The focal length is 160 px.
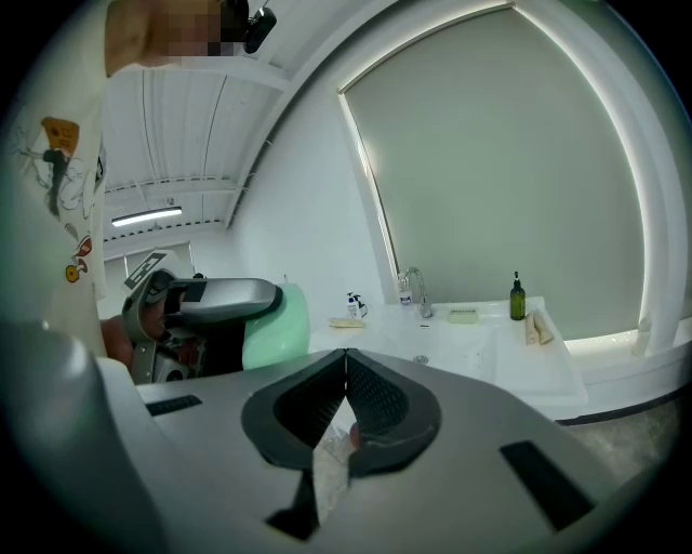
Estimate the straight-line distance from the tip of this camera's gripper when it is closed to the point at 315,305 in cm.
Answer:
142.7

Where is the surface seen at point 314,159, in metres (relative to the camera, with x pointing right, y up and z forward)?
(-0.251, 0.890, 1.104)

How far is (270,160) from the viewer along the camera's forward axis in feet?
5.12

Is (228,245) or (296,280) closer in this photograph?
(296,280)

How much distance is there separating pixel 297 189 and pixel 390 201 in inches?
32.86

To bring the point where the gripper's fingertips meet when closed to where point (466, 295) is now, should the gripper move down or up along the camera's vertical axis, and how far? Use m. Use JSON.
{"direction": "down", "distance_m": 0.068}

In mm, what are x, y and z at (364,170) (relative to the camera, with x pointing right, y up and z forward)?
(125, 706, 998)

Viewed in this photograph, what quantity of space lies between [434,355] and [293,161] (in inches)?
68.44

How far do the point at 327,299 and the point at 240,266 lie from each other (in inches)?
121.68

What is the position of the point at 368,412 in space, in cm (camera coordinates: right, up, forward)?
(1.2, -7.9, 7.7)

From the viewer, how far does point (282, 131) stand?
1.32 m

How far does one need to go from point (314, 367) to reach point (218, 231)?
192.43 inches

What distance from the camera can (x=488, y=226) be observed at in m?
0.65

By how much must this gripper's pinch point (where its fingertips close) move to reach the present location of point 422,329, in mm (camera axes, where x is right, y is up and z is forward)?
(339, -189, 553)

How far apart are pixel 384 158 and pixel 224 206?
3.55 meters

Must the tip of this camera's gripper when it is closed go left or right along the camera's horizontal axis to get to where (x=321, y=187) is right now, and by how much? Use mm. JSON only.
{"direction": "left", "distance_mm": 175}

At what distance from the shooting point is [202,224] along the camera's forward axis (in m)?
3.21

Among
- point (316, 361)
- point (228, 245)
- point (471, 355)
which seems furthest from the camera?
point (228, 245)

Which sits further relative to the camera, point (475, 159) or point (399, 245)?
point (399, 245)

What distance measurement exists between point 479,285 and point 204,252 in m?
4.87

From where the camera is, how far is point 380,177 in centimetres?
98.3

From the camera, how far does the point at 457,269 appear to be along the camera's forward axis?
80.2 centimetres

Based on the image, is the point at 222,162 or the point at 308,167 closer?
the point at 308,167

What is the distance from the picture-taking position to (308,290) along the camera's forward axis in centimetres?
150.7

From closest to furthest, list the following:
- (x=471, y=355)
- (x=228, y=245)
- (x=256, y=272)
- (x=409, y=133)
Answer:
(x=471, y=355)
(x=409, y=133)
(x=256, y=272)
(x=228, y=245)

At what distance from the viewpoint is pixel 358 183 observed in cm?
91.4

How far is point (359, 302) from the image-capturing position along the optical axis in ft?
3.18
